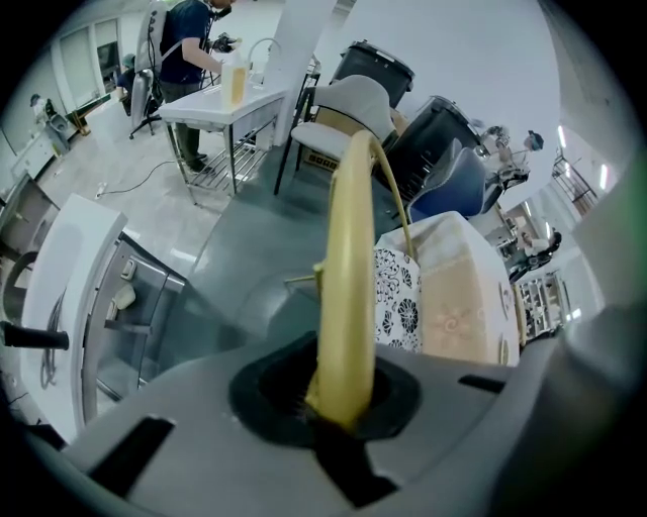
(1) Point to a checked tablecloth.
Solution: I can't answer that: there isn't a checked tablecloth in the photo.
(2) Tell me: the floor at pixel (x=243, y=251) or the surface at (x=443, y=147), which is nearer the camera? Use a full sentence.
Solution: Measured from the camera, the closer of the floor at pixel (x=243, y=251) and the surface at (x=443, y=147) is the floor at pixel (x=243, y=251).
